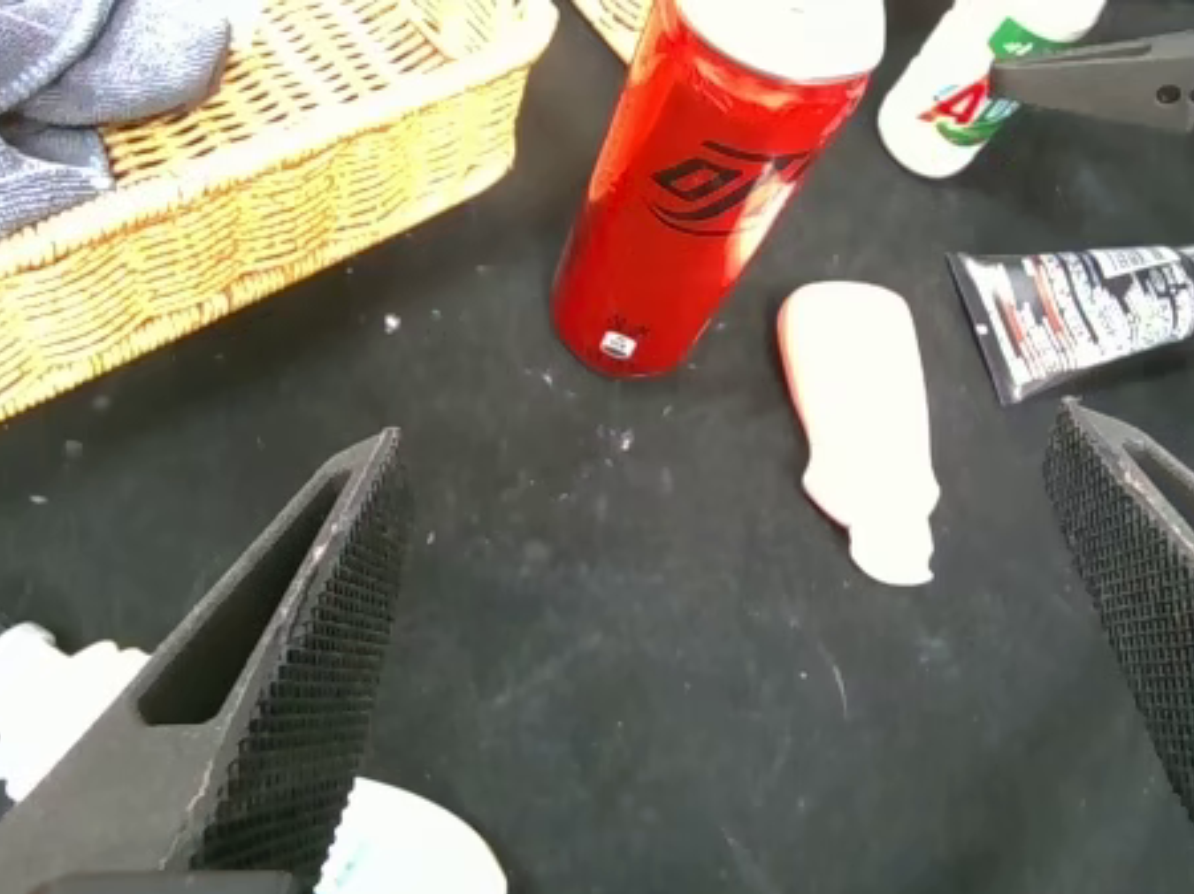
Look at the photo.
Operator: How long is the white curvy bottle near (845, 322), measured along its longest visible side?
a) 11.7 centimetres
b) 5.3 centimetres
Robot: a
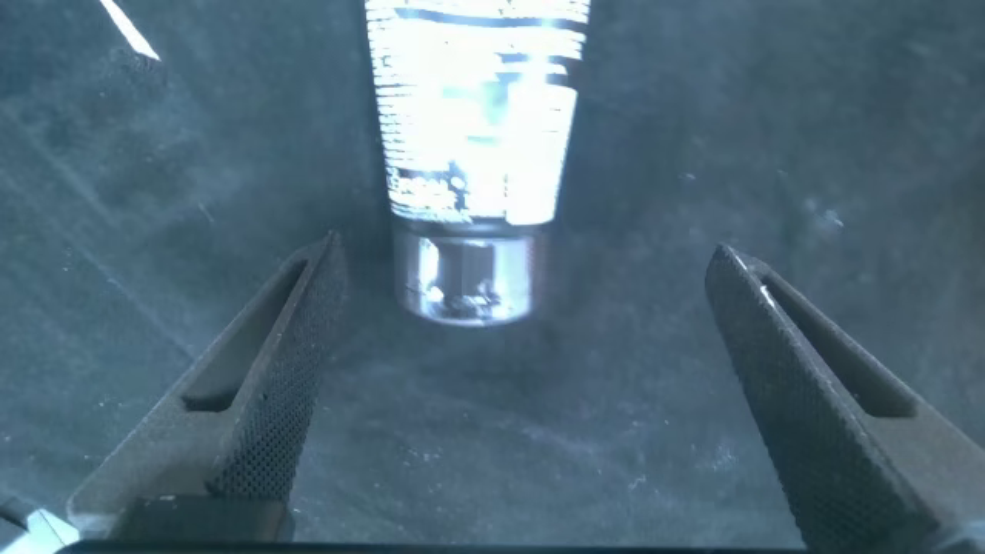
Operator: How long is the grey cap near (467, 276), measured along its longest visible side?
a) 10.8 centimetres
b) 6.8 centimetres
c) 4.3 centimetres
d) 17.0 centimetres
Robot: c
